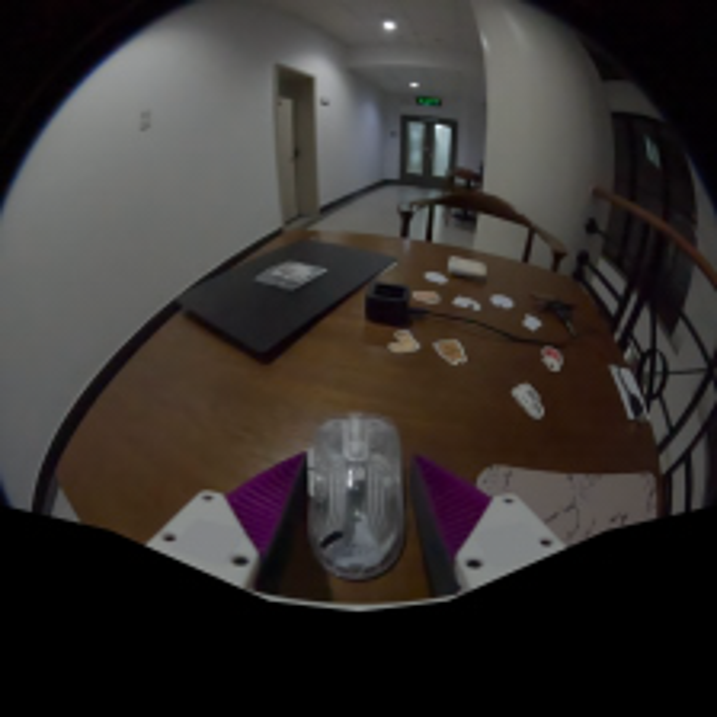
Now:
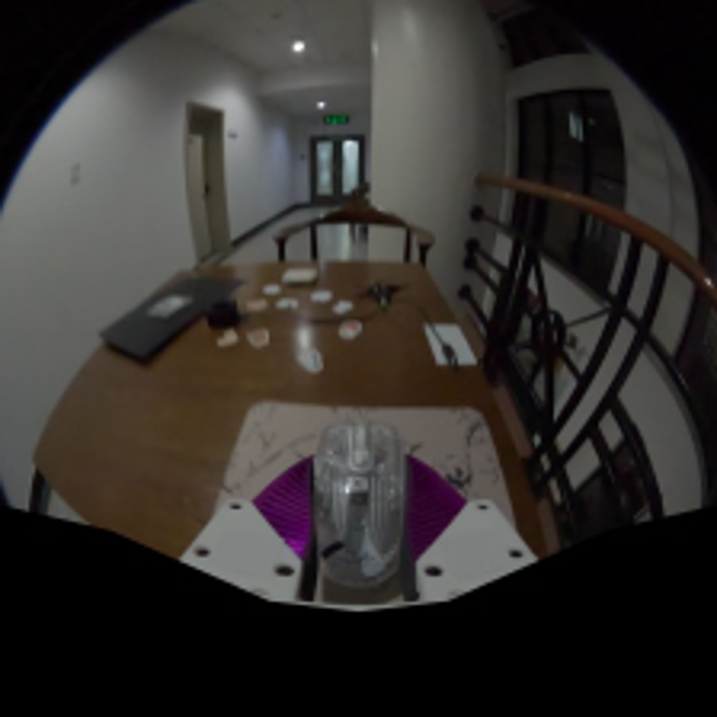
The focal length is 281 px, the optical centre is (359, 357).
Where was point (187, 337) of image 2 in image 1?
[333, 328]
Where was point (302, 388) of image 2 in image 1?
[531, 443]
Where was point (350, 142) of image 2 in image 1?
[442, 125]
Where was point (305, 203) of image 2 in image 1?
[395, 180]
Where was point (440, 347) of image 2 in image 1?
[626, 397]
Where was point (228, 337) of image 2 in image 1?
[406, 342]
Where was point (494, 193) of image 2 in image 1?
[603, 206]
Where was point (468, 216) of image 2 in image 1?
[584, 227]
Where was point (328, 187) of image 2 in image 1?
[418, 167]
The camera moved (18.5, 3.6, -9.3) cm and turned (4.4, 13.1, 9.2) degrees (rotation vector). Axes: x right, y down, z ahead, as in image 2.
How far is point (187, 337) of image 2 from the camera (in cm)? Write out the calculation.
Same point in image 1: (333, 328)
Lens distortion: too large to triangulate
Estimated depth ≈ 41.4 cm
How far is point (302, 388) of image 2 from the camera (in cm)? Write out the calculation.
Same point in image 1: (531, 443)
Lens distortion: too large to triangulate
Estimated depth ≈ 32.9 cm
